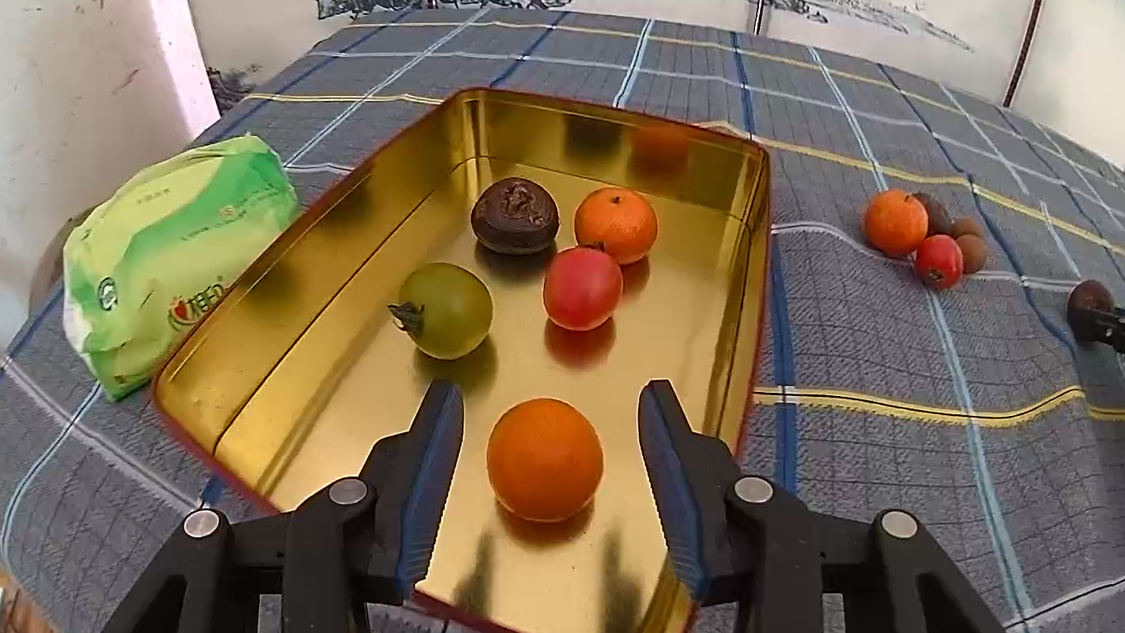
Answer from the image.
For a 1.5 cm opening, is the red tomato @ [583, 287] narrow enough?
=> no
What depth does the camera see the green plastic packet @ [167, 248] at in centimeters?
=> 17.2 cm
check: width of the dark brown wrinkled fruit @ [515, 215] < 2 cm?
=> no
Set the gripper width for the green tomato @ [446, 310]: how wide is it in centimeters?
=> 3.7 cm
Tell me how far into the scene the orange @ [545, 459] sits, measured from the camera. [centimeters]
=> 13.8 cm
The dark brown wrinkled fruit @ [515, 215] and the green tomato @ [446, 310]: which one is nearer to the camera?
=> the green tomato
